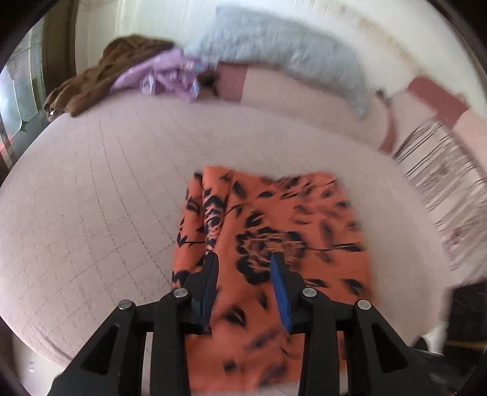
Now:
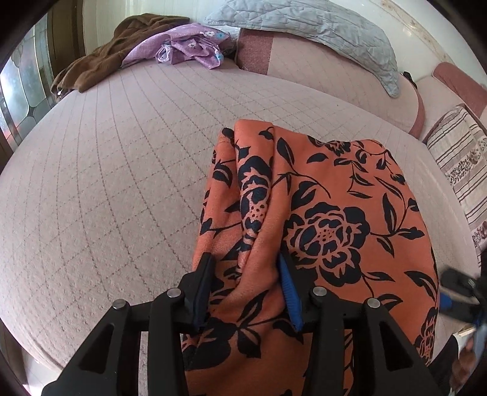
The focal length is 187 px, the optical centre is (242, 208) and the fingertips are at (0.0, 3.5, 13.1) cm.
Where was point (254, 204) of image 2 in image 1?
[211, 228]
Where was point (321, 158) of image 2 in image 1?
[269, 194]
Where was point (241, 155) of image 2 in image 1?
[205, 194]
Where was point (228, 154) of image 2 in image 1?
[197, 192]
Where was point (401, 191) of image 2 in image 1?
[341, 216]
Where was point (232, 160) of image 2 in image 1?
[200, 197]
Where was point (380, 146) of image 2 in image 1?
[328, 178]
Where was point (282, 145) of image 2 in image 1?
[235, 187]
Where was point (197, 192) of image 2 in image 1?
[174, 221]
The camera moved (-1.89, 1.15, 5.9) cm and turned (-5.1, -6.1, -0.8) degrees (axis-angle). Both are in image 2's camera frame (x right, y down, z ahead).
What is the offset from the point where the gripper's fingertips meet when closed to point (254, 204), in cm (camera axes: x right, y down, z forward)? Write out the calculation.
Match in image 1: (211, 228)
Lens distortion: small
With the camera's turn undone = (211, 228) rotated by (5.1, 6.1, 0.8) degrees = (231, 211)
Disparity in x = 231 - 254 = -23 px
Pixels from centre = 231 - 242 = -11 px
Depth = (focal length · move right - pixels from centre · move ahead) / disparity = (187 · (-1.89) - (-11) · 5.9) / (-23) = (-353.43 - (-64.9)) / (-23) = -288.53 / (-23) = 12.5 cm
Right of the camera = (x - centre x) · depth / focal length = (254 - 242) · 12.5 / 187 = 0.8 cm
Down from the camera = (y - centre y) · depth / focal length = (204 - 208) · 12.5 / 187 = -0.3 cm
Offset = (right, down, depth) - fingertips = (0.8, -0.3, 12.5) - (0.0, 3.5, 13.1) = (0.8, -3.8, -0.6) cm
Between the fingers? no
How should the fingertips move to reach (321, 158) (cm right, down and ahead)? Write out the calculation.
Match in image 1: (269, 194)
Lens distortion: too large to triangulate
Depth by eye ≈ 16.7 cm
Right of the camera ≈ 7.7 cm
Down from the camera ≈ -4.9 cm
Offset = (right, down, depth) - fingertips = (7.7, -4.9, 16.7) - (0.0, 3.5, 13.1) = (7.7, -8.4, 3.6) cm
Between the fingers? no
